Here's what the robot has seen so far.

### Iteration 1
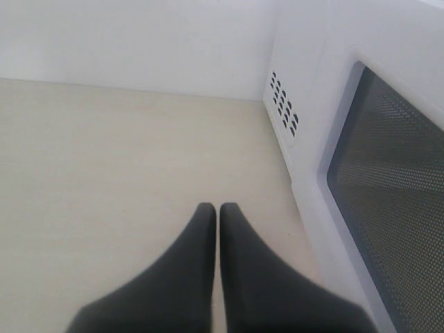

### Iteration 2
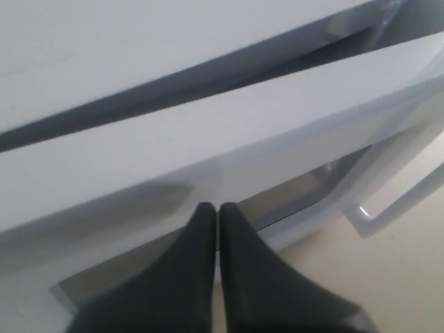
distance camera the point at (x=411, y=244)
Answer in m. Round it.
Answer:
0.40 metres.
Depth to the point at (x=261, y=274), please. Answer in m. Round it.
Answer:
0.07 metres.
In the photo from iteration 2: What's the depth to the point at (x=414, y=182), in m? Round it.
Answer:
0.46 metres.
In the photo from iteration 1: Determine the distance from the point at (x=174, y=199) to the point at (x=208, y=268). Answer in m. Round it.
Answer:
0.34 metres.
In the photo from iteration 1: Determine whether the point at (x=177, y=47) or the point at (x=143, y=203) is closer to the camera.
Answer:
The point at (x=143, y=203).
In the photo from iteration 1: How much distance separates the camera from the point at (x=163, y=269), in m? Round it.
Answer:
0.07 metres.
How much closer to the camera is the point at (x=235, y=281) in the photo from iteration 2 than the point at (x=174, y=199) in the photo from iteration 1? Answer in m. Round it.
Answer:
0.35 metres.
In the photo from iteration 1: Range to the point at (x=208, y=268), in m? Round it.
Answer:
0.08 metres.
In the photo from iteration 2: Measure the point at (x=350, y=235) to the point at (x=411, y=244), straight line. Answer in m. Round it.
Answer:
0.07 metres.
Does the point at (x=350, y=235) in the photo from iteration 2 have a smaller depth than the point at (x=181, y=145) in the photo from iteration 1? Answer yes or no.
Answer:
Yes.
